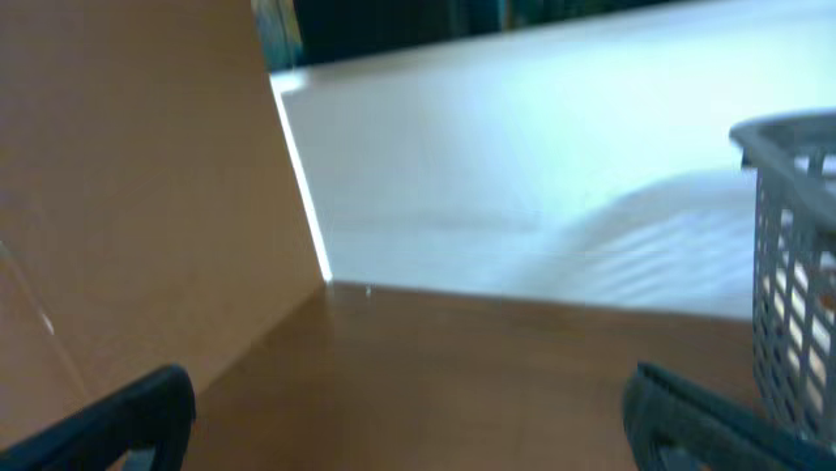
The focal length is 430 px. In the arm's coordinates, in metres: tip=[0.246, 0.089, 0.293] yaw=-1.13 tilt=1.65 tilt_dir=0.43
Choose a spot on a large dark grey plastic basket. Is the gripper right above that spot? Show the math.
Large dark grey plastic basket: pixel (788, 308)
Where the gripper would land: below the image
Gap right in the image ≈ 0.252 m
Gap up in the image ≈ 0.188 m
Image right, in the arm's axes = (cos(yaw), sin(yaw)) = (cos(-1.13), sin(-1.13)) = (0.427, -0.904)
Image up, in the arm's axes = (-sin(yaw), cos(yaw)) = (0.904, 0.427)
Move = gap right * image right + gap up * image up = 0.252 * (0.427, -0.904) + 0.188 * (0.904, 0.427) = (0.278, -0.148) m
Goal = tip + move = (0.246, 0.089) + (0.278, -0.148) = (0.524, -0.059) m
Length of the move = sqrt(0.278^2 + (-0.148)^2) = 0.315 m
Lined up (within 0.02 m)? 0.315 >= 0.02, so no
